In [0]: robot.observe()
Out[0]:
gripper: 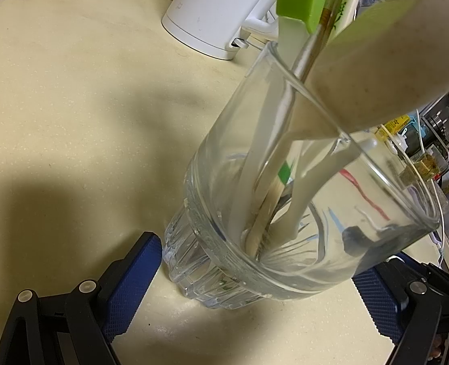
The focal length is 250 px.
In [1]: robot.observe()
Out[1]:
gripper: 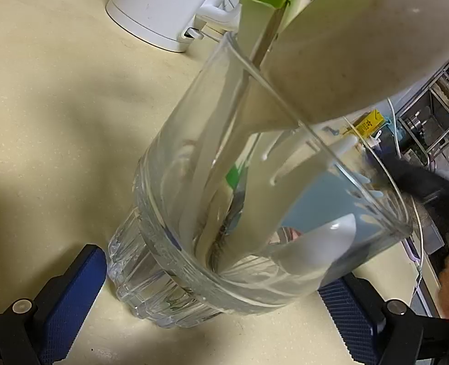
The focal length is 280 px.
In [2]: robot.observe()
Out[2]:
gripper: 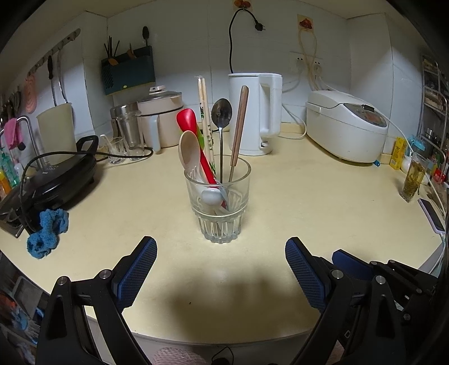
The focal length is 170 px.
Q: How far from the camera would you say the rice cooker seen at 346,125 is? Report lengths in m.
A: 0.367 meters
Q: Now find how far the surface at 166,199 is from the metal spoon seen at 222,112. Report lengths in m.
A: 0.211 meters
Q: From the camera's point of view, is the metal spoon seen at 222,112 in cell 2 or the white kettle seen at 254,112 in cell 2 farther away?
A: the white kettle
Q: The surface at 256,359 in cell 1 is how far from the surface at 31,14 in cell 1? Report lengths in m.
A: 0.348 meters
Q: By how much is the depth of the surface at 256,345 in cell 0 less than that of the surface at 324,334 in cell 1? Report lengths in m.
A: 0.070 meters
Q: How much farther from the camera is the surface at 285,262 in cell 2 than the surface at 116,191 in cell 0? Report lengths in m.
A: 0.079 meters
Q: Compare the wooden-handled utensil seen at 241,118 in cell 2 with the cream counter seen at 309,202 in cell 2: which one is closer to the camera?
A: the wooden-handled utensil
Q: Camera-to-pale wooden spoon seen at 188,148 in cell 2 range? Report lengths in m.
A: 0.185 meters
